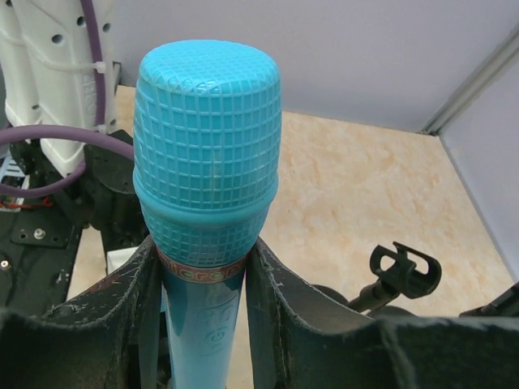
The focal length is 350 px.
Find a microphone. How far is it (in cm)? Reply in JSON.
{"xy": [208, 161], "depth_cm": 9.1}
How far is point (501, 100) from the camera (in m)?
0.680
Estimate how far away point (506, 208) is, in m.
0.652
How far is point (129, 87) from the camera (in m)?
0.656
